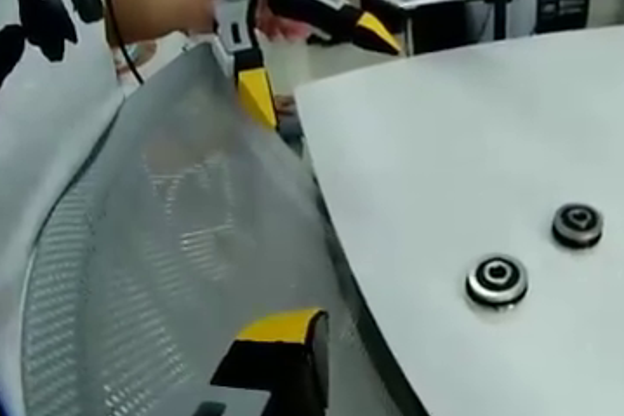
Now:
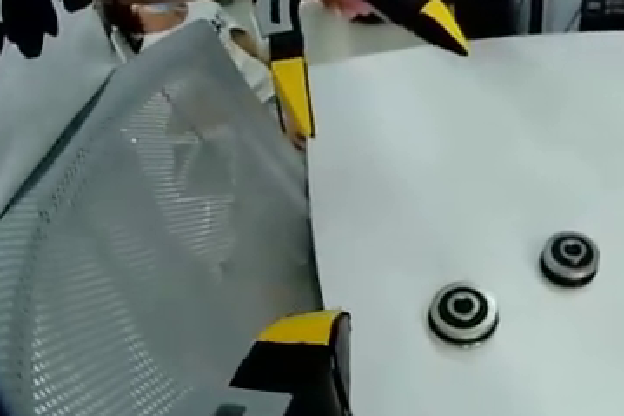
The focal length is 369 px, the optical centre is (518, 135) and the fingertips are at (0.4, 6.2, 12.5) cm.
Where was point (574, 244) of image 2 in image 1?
[580, 212]
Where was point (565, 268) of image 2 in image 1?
[575, 232]
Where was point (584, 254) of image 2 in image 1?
[590, 220]
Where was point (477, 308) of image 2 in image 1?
[509, 274]
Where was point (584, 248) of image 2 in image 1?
[589, 214]
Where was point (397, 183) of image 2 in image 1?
[405, 179]
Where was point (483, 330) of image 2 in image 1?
[517, 292]
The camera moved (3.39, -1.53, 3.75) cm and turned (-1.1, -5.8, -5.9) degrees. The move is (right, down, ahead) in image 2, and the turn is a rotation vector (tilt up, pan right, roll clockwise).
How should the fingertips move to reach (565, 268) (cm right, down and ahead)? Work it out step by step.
Match in image 1: (575, 232)
Lens distortion: small
Corrected for the turn = (575, 232) rotated by (1.1, 5.8, 5.9) degrees = (603, 234)
Disparity in x = 603 - 565 = 38 px
Pixels from centre = 603 - 518 = 85 px
Depth = (focal length * move right - pixels from centre * move ahead) / disparity = (369 * 3.39 - 85 * 3.75) / 38 = (1250.91 - 318.75) / 38 = 932.16 / 38 = 24.5 cm
Right of the camera ~ 3.3 cm
Down from the camera ~ 9.3 cm
From the fingertips = (right, down, depth) - fingertips = (3.3, 9.3, 24.5) - (0.4, 6.2, 12.5) = (2.9, 3.1, 12.0) cm
Would the fingertips close on that exact spot? no
